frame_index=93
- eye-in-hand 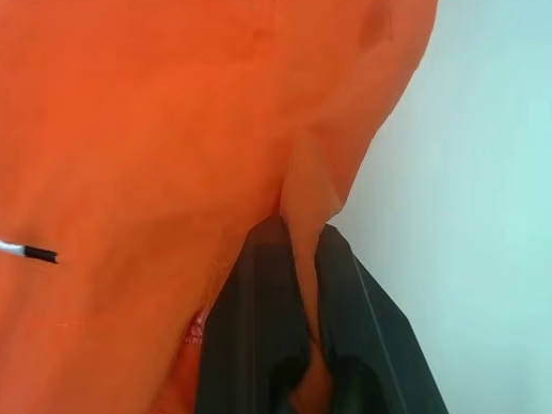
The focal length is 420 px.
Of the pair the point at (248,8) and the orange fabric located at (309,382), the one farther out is the point at (248,8).
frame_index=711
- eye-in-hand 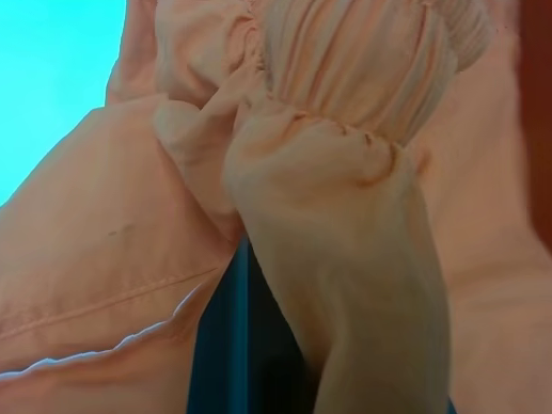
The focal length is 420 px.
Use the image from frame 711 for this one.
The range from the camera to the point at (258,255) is 7cm.
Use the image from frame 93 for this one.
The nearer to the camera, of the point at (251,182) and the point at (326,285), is the point at (326,285).
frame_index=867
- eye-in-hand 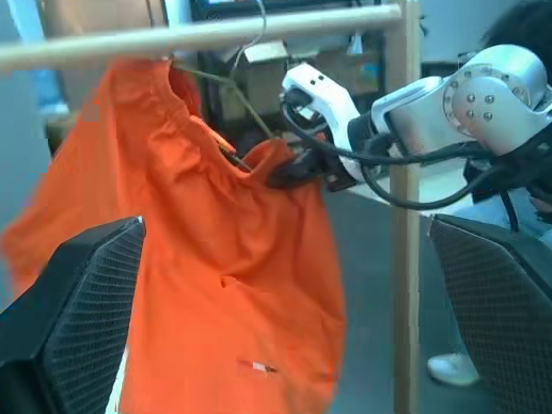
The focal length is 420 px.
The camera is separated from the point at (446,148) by 31cm.
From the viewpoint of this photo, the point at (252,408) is 37cm away.
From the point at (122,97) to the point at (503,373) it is 40cm.
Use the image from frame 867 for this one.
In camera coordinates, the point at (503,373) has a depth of 8cm.
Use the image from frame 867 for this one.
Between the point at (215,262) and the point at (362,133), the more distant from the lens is the point at (215,262).
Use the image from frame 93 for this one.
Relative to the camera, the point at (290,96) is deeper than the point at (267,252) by 3cm.
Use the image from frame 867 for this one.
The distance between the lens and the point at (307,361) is 43cm.
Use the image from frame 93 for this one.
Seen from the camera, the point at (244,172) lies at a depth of 10cm.
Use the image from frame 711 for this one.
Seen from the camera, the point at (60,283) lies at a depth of 9cm.
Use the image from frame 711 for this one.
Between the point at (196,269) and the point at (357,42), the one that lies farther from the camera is the point at (196,269).
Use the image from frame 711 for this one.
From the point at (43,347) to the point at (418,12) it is 10cm.
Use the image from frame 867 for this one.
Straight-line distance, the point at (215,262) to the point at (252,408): 15cm.
